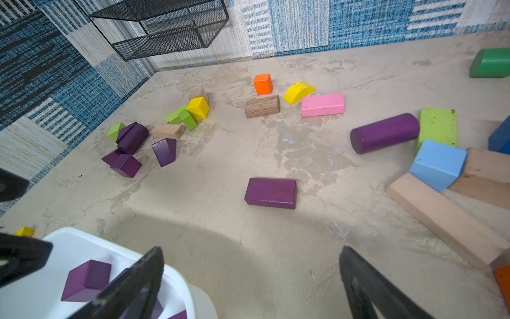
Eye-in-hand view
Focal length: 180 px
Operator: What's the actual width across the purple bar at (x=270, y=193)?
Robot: ~3 centimetres
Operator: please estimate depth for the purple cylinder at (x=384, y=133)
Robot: ~20 centimetres
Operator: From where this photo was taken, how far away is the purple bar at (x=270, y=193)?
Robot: ~21 centimetres
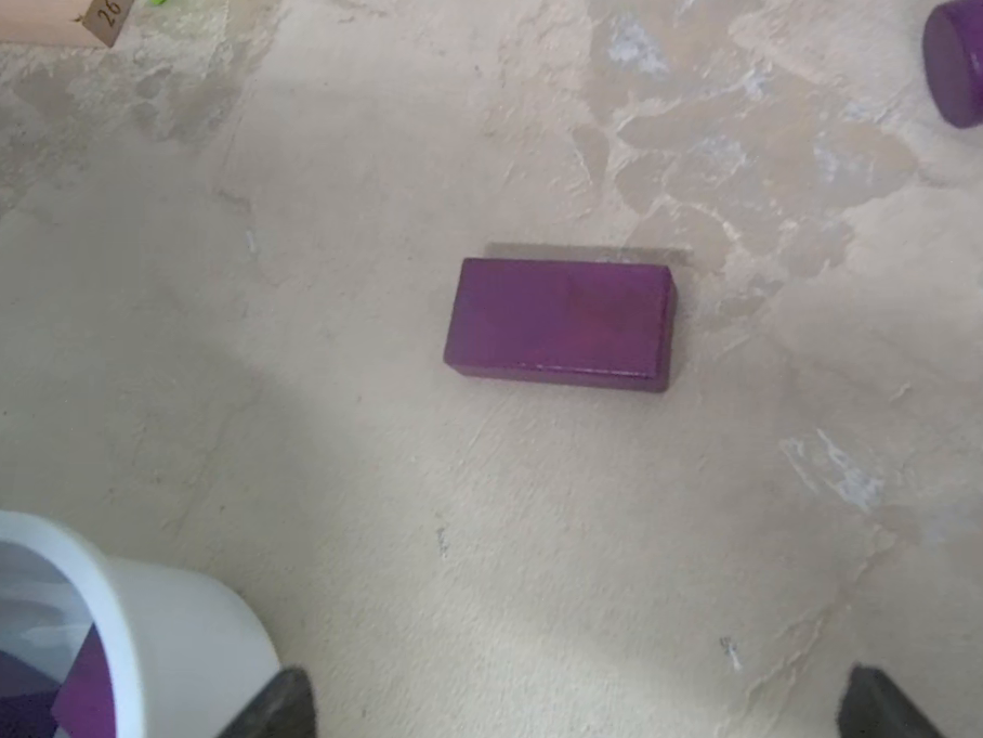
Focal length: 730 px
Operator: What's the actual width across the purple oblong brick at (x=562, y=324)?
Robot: ~3 centimetres
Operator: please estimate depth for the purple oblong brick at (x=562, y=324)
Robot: ~19 centimetres
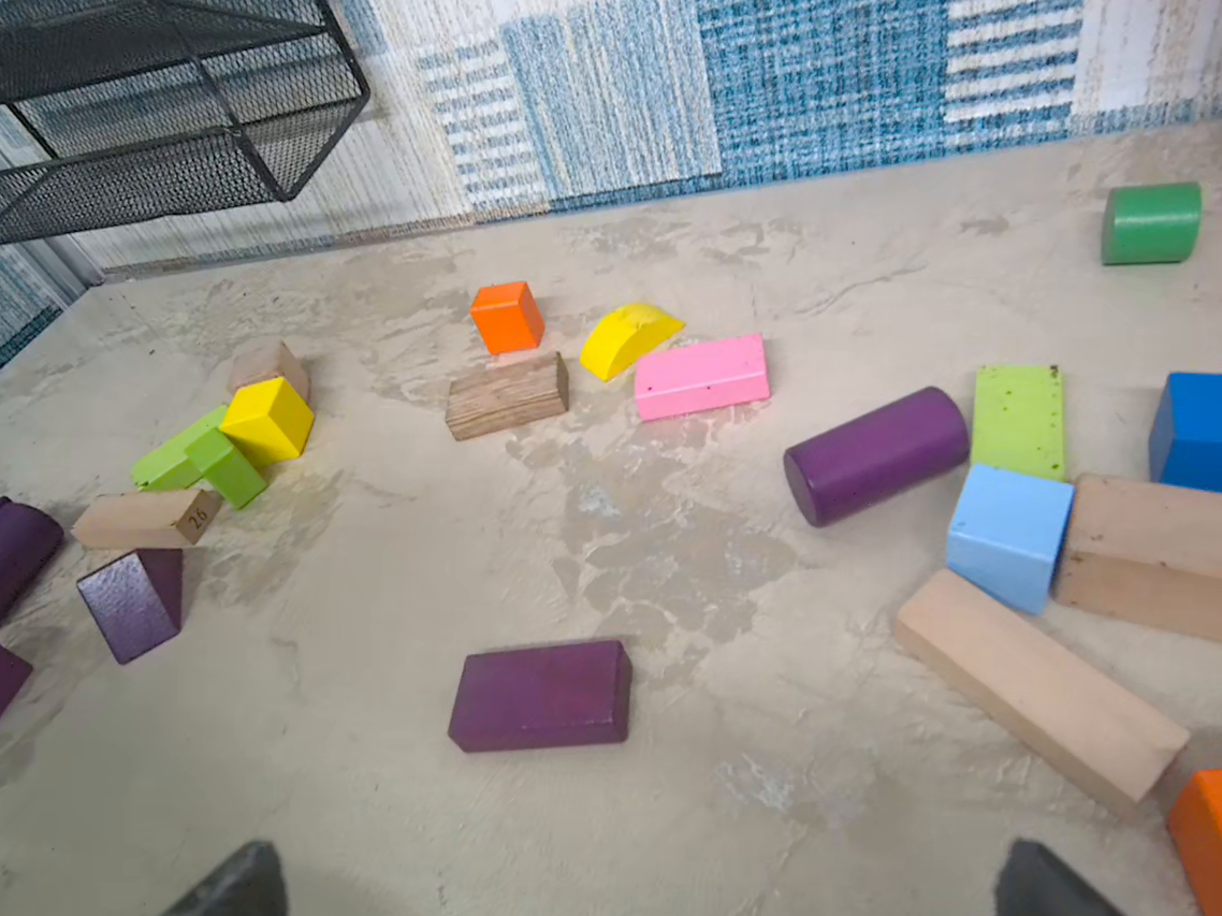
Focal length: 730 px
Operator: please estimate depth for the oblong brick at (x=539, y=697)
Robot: ~24 centimetres
